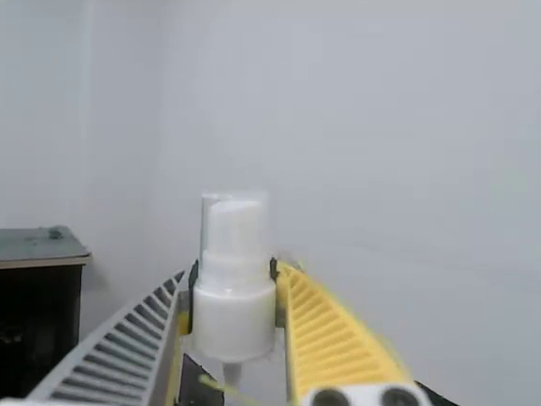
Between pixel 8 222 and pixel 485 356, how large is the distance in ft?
4.99

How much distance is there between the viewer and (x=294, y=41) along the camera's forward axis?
999 millimetres

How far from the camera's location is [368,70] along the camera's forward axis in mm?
868

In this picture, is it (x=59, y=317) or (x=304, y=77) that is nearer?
(x=304, y=77)

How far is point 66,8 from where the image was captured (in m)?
1.49

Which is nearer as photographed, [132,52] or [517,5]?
[517,5]

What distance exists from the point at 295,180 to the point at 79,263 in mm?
945

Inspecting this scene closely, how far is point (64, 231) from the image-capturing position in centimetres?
164.4

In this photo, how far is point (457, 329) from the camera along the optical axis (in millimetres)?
766

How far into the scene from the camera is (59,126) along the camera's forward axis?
1.54 metres

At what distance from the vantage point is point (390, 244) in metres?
0.85

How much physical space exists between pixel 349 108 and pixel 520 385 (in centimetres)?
57.3

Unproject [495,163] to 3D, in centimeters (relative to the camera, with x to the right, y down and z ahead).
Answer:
(36.3, -6.4, 71.4)

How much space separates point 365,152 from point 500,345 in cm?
40.9

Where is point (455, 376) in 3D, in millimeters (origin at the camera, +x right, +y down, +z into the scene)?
(322, 302, 774)

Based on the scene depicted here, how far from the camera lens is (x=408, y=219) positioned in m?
0.82

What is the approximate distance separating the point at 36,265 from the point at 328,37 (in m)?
1.19

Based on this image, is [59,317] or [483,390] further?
[59,317]

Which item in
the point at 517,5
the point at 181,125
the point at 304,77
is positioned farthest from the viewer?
the point at 181,125

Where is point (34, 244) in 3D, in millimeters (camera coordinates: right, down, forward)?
(-843, 147, 1507)

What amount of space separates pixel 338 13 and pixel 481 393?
0.77 meters

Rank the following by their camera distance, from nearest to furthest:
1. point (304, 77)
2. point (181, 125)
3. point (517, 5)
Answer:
point (517, 5), point (304, 77), point (181, 125)

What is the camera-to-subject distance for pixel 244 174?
3.731 feet
